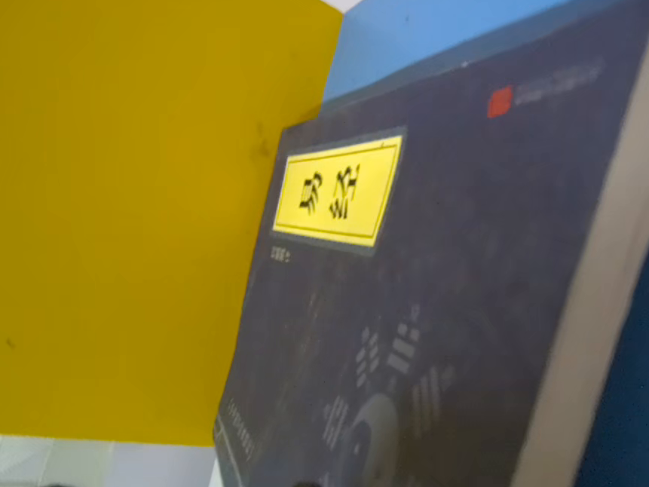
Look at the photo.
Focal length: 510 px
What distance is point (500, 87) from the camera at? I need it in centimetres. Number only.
8.3
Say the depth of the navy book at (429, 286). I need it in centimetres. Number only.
8.8
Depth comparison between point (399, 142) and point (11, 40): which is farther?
point (11, 40)
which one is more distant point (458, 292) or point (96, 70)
point (96, 70)
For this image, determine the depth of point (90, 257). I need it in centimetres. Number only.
21.3
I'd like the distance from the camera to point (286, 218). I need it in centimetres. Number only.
19.6
